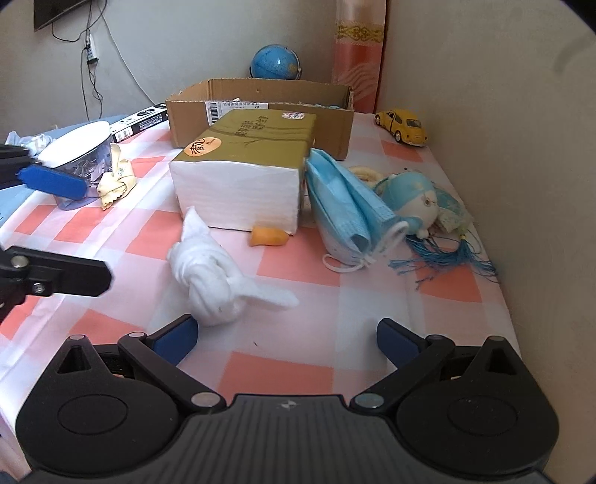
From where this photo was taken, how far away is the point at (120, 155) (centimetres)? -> Close to 25 centimetres.
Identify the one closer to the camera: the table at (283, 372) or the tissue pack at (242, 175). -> I'd say the table.
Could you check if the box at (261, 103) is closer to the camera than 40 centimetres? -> yep
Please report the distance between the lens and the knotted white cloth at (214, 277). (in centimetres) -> The knotted white cloth at (214, 277) sits about 14 centimetres away.
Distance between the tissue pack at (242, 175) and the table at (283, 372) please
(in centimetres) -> I get 13 centimetres.
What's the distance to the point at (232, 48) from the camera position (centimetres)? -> Around 101 centimetres.
